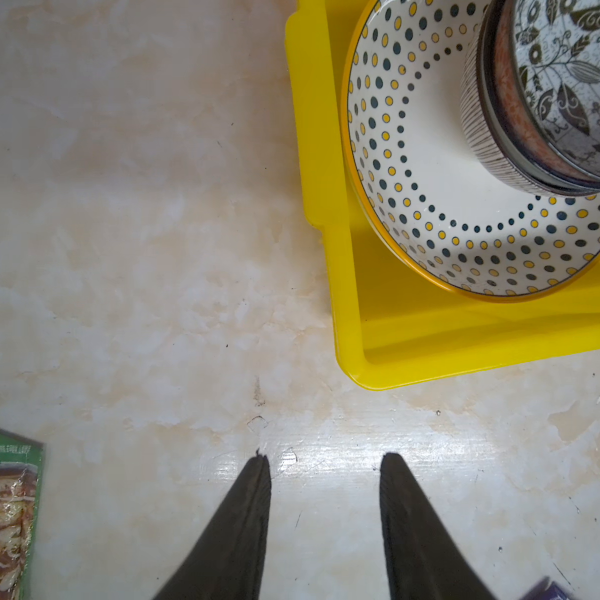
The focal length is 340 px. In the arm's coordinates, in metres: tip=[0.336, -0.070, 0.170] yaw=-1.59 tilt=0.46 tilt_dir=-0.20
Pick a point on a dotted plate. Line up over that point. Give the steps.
Dotted plate: pixel (498, 242)
Going straight down, the gripper lands at: (298, 355)
Error right in the picture ≈ 0.136 m
Error up in the picture ≈ 0.077 m
Picture right, in the arm's axes = (cos(yaw), sin(yaw)) = (cos(-1.59), sin(-1.59)) = (-0.019, -1.000)
Picture up, in the arm's axes = (-sin(yaw), cos(yaw)) = (1.000, -0.019)
Move = error right * picture right + error up * picture up = 0.136 * (-0.019, -1.000) + 0.077 * (1.000, -0.019) = (0.074, -0.137) m
Goal = tip + move = (0.336, -0.070) + (0.074, -0.137) = (0.410, -0.207) m
Distance to move = sqrt(0.074^2 + (-0.137)^2) = 0.156 m
Lined up to begin with (within 0.02 m)? 0.156 >= 0.02, so no
